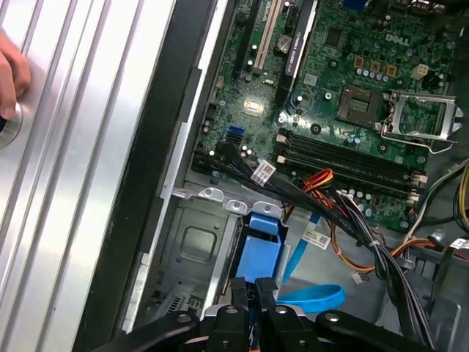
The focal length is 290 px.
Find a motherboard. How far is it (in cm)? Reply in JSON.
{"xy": [313, 75], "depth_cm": 31.9}
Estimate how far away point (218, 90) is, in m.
0.318
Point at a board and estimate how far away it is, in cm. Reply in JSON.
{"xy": [346, 34], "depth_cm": 32.0}
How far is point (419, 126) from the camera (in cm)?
31.3
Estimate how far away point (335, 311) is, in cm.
11.2
